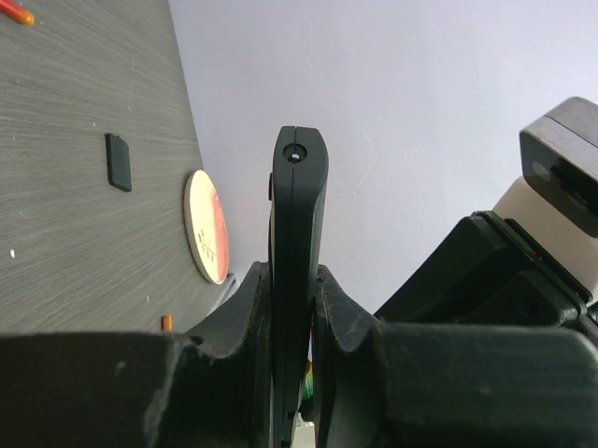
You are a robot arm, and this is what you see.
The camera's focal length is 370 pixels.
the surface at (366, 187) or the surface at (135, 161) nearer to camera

the surface at (135, 161)

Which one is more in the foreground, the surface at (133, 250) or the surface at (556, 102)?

the surface at (133, 250)

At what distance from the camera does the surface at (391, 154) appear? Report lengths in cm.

78.0 cm

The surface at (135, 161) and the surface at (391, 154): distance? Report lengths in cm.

52.7 cm

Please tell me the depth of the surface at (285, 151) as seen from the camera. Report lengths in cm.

9.4 cm

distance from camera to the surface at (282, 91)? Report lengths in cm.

75.5 cm

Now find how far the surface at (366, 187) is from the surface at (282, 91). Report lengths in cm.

26.6 cm

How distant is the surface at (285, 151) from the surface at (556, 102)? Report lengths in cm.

89.4 cm

